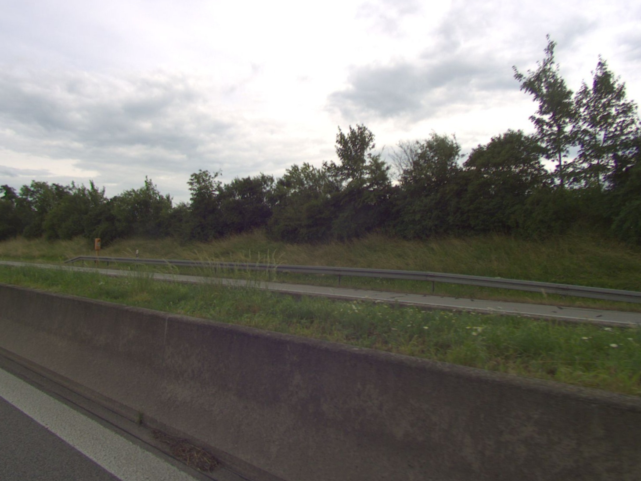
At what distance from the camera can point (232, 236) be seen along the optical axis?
32147mm

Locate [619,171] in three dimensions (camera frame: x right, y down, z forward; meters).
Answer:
(11.93, -2.69, 18.89)

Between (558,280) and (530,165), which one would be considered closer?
(558,280)

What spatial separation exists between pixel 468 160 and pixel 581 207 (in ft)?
17.0

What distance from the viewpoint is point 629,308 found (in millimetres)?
12656

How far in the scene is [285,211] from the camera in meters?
29.7

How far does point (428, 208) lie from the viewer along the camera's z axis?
75.0 ft

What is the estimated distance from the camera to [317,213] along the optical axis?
85.0 ft

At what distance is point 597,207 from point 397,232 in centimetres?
893

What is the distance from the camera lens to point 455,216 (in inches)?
881

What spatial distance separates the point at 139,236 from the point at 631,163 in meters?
34.7

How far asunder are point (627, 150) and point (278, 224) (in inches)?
712

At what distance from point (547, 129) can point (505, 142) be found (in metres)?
1.81

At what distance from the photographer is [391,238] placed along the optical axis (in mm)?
24607

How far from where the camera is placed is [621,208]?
60.0ft

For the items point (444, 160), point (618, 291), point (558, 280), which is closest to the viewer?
point (618, 291)

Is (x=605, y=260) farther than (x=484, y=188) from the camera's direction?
No

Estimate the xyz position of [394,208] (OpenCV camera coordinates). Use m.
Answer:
(4.08, -1.76, 24.95)

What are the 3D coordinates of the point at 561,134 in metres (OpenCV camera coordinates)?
(10.30, -4.47, 19.97)

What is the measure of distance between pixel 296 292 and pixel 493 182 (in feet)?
35.5

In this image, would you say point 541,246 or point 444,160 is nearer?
point 541,246

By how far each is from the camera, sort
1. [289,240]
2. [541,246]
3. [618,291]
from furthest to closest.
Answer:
[289,240] → [541,246] → [618,291]

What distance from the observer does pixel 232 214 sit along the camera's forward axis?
103 ft
